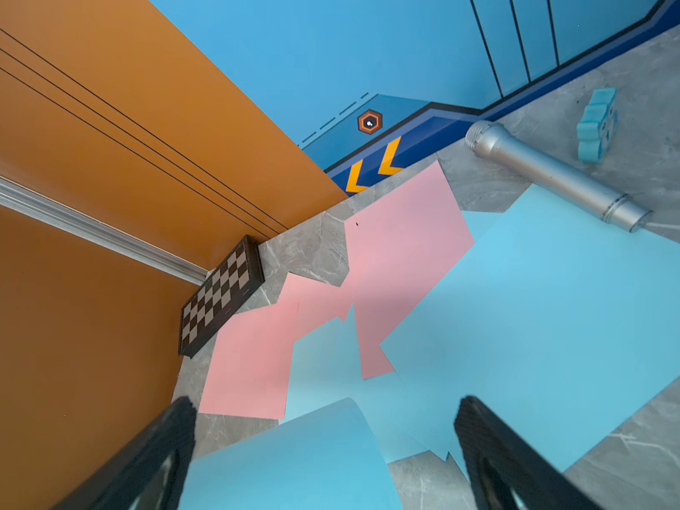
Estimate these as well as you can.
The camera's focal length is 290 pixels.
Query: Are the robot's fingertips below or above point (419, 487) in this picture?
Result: Above.
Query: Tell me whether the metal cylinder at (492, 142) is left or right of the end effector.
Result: Right.
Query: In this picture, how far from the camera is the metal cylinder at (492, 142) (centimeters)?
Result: 40.7 centimetres.
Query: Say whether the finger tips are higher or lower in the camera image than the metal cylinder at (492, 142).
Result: Lower.
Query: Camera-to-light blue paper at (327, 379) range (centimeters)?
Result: 47.1 centimetres.
